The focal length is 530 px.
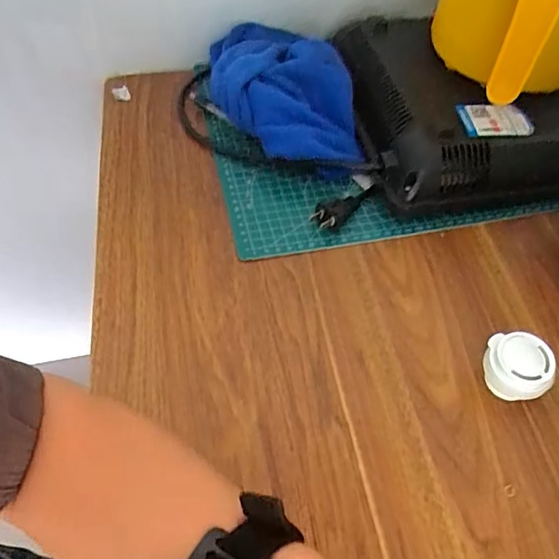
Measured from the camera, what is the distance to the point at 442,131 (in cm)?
45.2

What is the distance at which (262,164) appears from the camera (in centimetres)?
50.1

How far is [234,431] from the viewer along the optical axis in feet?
1.175

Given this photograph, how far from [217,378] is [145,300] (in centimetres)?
9.2

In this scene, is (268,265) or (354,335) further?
(268,265)

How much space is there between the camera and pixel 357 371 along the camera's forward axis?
38.8 centimetres

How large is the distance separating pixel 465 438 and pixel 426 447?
28mm

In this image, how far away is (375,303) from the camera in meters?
0.424

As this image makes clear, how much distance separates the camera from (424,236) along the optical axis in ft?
1.548

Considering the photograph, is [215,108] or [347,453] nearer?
[347,453]

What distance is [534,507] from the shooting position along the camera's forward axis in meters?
0.335

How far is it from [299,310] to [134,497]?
20.7 cm

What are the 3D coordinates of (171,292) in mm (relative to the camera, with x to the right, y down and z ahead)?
(-87, 10, 423)

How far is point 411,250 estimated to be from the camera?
0.460 m

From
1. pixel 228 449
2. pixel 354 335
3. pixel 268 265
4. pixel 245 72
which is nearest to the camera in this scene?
pixel 228 449

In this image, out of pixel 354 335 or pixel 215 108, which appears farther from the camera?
pixel 215 108

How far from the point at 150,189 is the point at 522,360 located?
350 mm

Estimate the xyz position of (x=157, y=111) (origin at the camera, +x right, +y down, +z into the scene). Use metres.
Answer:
(-0.126, -0.174, 0.544)

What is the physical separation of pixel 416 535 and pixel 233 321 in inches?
7.59

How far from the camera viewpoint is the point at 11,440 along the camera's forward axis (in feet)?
0.843

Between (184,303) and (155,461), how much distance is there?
17.2cm

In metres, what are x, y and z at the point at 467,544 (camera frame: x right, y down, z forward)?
(0.115, 0.162, 0.321)

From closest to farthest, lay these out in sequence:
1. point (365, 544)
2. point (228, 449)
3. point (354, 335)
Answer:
point (365, 544)
point (228, 449)
point (354, 335)
